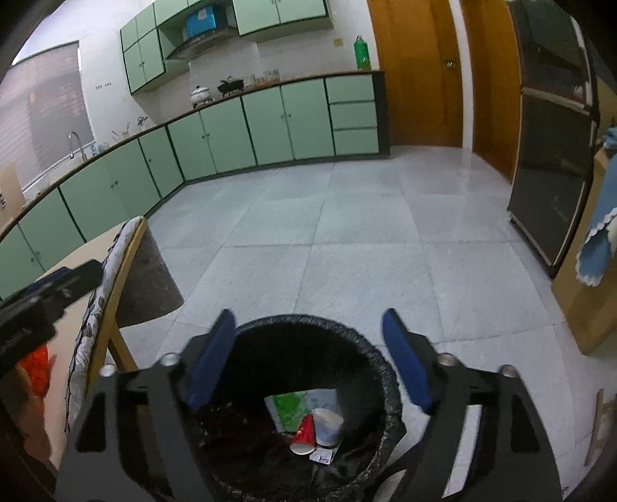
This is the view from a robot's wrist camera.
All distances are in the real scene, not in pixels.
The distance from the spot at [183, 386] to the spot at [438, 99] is 2.63 m.
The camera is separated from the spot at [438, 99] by 1.73 m.
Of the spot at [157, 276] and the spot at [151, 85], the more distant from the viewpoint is the spot at [151, 85].
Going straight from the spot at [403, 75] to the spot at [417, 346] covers 2.50 m.
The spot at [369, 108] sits 1.54 m from the camera.
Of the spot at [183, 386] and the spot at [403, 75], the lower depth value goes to the spot at [183, 386].
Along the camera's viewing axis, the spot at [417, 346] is 0.08 m out.
